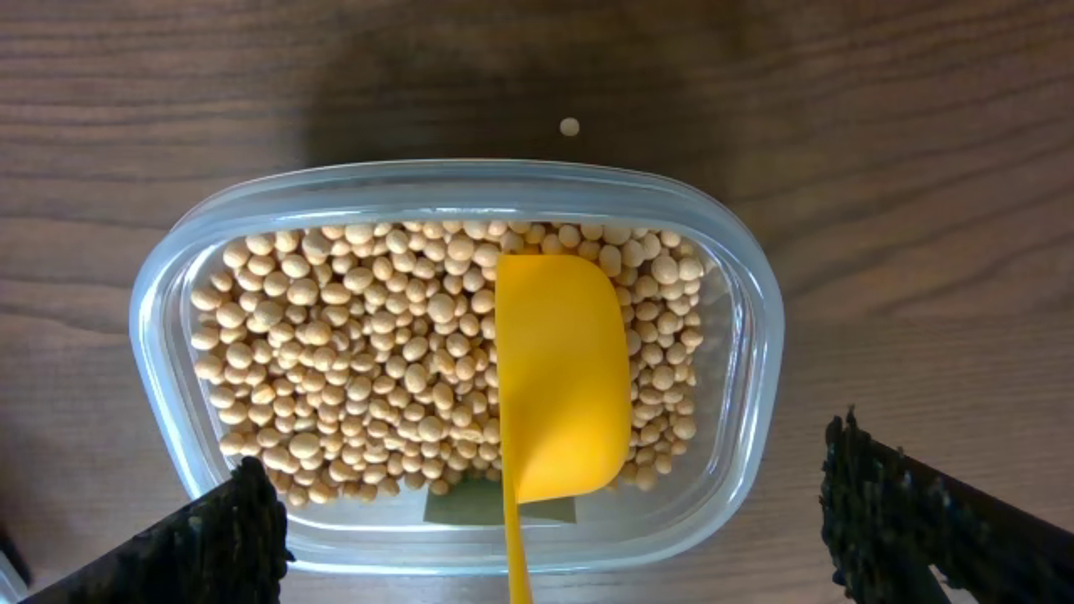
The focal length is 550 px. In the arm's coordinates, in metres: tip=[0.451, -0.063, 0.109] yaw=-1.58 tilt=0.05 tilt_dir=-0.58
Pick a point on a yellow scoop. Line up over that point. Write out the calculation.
Yellow scoop: pixel (559, 378)
Going straight down, the gripper lands at: (527, 384)
Gap right in the picture ≈ 0.007 m
Gap up in the picture ≈ 0.001 m
Picture right, in the arm's axes = (cos(yaw), sin(yaw)) = (cos(-1.58), sin(-1.58)) = (-0.009, -1.000)
Picture up, in the arm's axes = (-sin(yaw), cos(yaw)) = (1.000, -0.009)
Move = gap right · picture right + gap up · picture up = 0.007 · (-0.009, -1.000) + 0.001 · (1.000, -0.009) = (0.001, -0.007) m
Target = tip + move = (0.451, -0.063) + (0.001, -0.007) = (0.452, -0.070) m
Length of the move = √(0.001² + (-0.007)²) = 0.007 m
Lined up already (within 0.02 m)? 0.007 < 0.02, so yes
